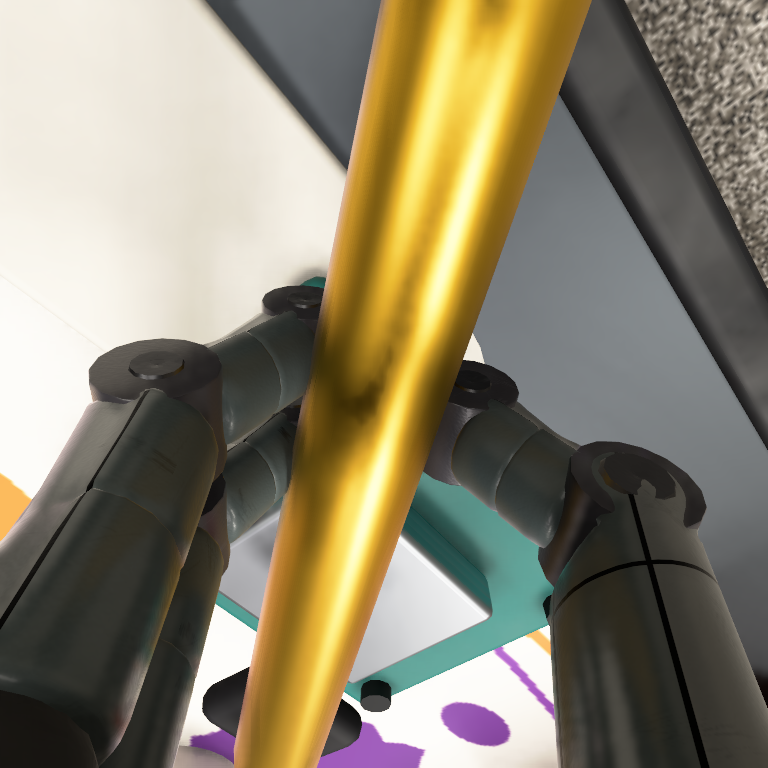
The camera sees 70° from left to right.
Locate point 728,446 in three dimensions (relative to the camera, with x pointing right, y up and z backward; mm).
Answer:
(149, -27, -236)

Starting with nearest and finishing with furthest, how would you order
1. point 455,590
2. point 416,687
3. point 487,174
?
point 487,174 < point 455,590 < point 416,687

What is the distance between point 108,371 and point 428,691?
304 mm

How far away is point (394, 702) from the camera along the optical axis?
319mm

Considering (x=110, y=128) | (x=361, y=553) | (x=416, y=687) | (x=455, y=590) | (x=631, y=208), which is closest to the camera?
(x=361, y=553)

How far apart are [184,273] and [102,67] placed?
58 mm

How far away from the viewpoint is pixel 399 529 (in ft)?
0.352

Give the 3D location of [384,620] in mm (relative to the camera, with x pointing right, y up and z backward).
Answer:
(0, -97, -225)

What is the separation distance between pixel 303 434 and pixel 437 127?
5.5 cm

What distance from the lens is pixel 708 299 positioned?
0.197 metres

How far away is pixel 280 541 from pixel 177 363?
50mm

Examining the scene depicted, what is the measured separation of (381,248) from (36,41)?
5.22 inches

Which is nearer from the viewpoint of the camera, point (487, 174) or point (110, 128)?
point (487, 174)

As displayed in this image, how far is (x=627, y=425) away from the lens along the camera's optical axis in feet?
0.760

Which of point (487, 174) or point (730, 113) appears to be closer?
point (487, 174)

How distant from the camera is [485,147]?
6.7cm

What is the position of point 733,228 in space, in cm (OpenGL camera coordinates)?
(11.9, 5.3, -18.7)

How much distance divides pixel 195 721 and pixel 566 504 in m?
0.342

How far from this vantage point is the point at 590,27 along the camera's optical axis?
0.512ft

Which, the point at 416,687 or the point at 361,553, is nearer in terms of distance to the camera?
the point at 361,553

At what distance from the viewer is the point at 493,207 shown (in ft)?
0.237

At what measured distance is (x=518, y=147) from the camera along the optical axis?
6.9 centimetres

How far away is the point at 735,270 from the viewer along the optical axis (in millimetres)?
192
